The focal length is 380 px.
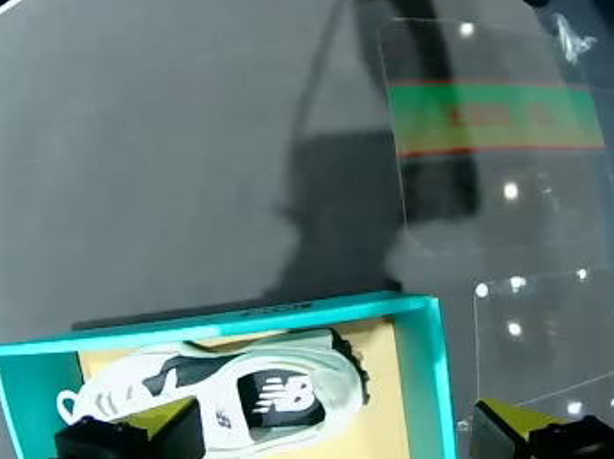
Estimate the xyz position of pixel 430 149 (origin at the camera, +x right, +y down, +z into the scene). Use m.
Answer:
(0.128, -0.087, 0.378)

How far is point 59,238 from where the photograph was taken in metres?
0.387

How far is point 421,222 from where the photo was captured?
368mm

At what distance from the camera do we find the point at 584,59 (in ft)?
1.280

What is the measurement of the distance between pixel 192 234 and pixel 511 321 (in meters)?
0.349

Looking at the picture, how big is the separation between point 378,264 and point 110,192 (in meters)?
0.308

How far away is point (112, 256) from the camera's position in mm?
379

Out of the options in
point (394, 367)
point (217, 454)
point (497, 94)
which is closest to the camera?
point (217, 454)

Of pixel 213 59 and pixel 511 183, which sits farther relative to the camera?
pixel 213 59

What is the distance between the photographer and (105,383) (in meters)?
0.292

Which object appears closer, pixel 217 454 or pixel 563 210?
pixel 217 454

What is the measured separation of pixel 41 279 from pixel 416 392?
443 mm

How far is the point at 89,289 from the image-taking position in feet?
1.232

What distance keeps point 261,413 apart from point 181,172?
0.838ft

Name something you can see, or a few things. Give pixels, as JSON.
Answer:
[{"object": "white shoe", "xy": [245, 401]}]

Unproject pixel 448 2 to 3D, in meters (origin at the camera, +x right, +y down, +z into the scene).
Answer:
(0.173, -0.307, 0.407)

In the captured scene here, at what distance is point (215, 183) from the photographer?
38.3 cm

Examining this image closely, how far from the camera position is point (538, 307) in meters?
0.349
